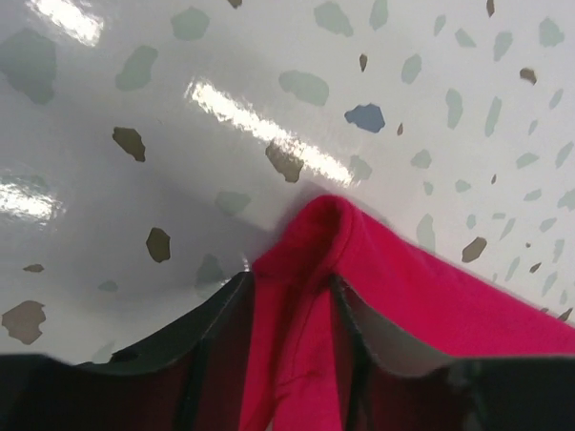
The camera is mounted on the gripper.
[INFO] the red cloth at (452, 311) separation from fingertips (m): 0.114
